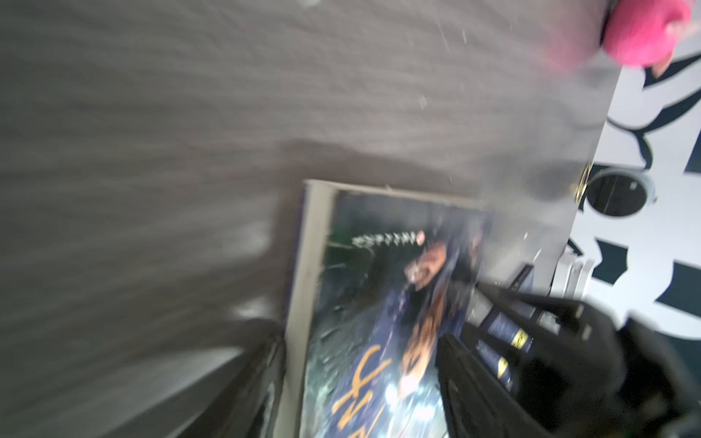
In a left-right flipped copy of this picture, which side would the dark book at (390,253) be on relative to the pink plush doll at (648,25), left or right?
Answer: right
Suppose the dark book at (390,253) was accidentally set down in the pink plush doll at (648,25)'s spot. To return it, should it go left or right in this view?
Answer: left
